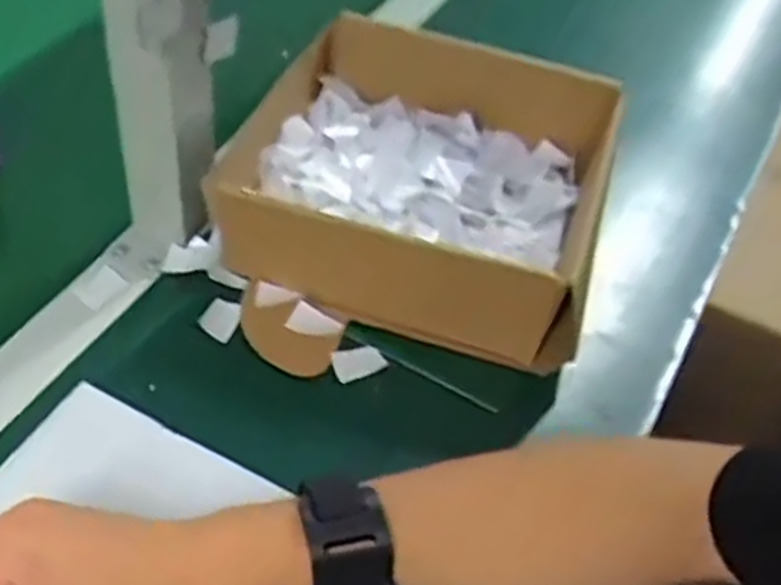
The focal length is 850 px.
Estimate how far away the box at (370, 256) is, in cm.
54.6
